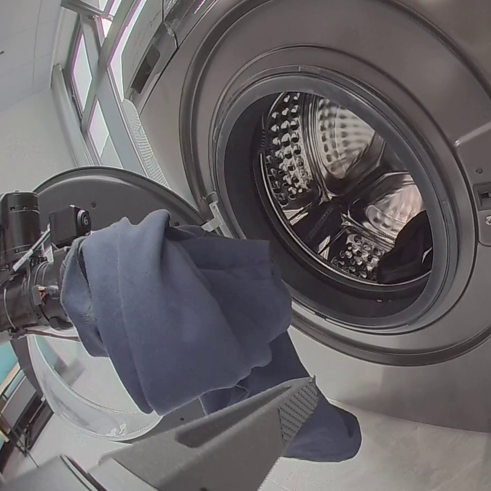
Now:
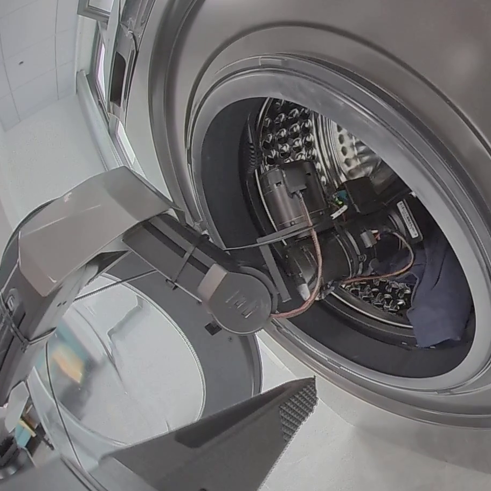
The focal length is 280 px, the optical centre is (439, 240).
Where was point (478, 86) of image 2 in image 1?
[430, 91]
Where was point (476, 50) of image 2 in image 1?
[429, 72]
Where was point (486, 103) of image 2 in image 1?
[434, 99]
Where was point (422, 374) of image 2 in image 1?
[395, 314]
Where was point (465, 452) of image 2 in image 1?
[434, 402]
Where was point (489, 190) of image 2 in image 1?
[437, 149]
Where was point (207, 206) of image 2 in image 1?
[224, 181]
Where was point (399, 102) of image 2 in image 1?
[386, 99]
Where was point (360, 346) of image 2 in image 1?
[342, 301]
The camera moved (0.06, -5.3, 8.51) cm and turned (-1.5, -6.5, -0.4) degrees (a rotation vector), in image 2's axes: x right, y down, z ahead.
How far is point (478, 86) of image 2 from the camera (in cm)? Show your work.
Same point in image 1: (430, 91)
Lens distortion: too large to triangulate
Depth ≈ 9.6 cm
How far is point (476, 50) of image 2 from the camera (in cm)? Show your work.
Same point in image 1: (429, 72)
Lens distortion: too large to triangulate
Depth ≈ 8.7 cm
